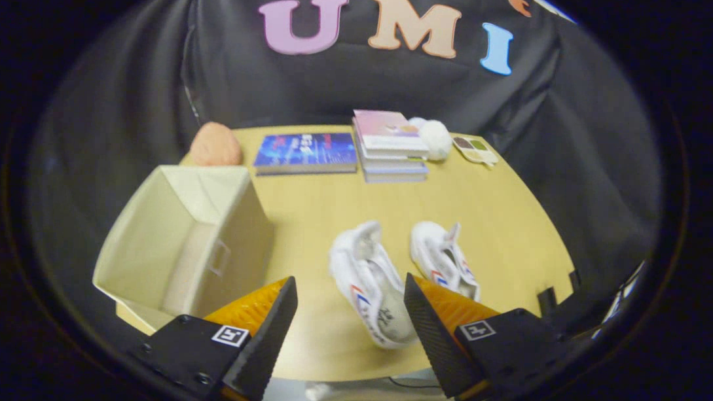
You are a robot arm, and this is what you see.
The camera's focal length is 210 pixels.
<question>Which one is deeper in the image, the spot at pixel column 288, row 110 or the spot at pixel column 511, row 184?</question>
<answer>the spot at pixel column 288, row 110</answer>
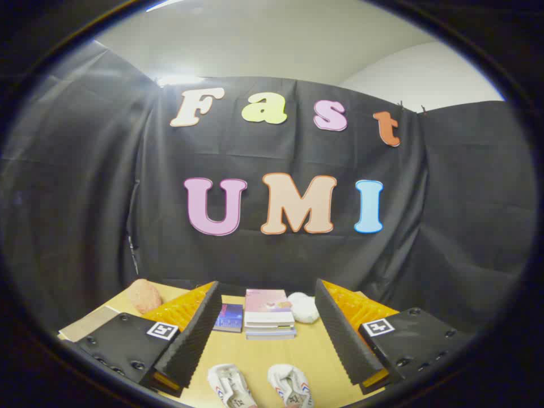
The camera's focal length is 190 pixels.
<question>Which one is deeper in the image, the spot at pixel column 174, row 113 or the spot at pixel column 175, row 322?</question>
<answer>the spot at pixel column 174, row 113</answer>
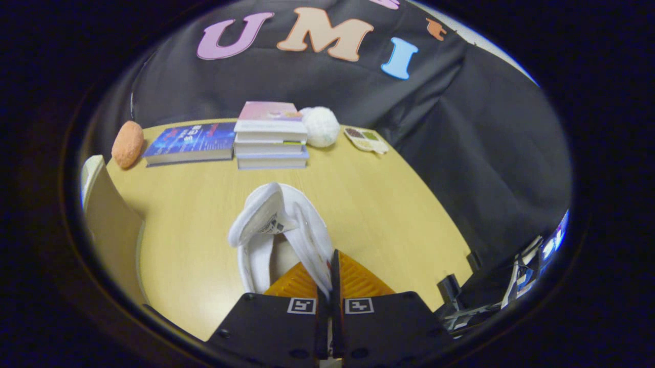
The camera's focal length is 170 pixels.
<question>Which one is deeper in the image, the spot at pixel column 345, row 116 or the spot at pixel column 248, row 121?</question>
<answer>the spot at pixel column 345, row 116</answer>
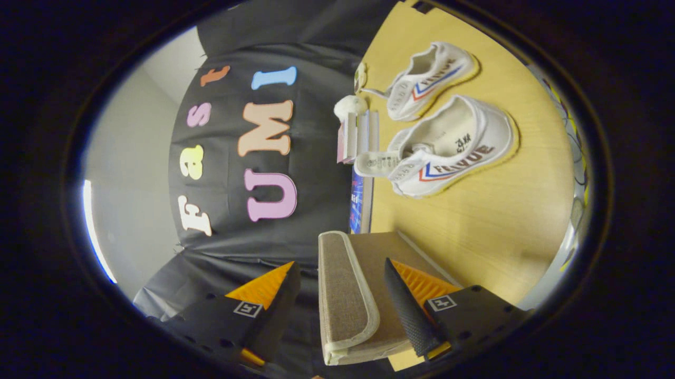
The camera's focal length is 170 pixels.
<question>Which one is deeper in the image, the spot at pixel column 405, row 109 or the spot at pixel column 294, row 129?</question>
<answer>the spot at pixel column 294, row 129</answer>
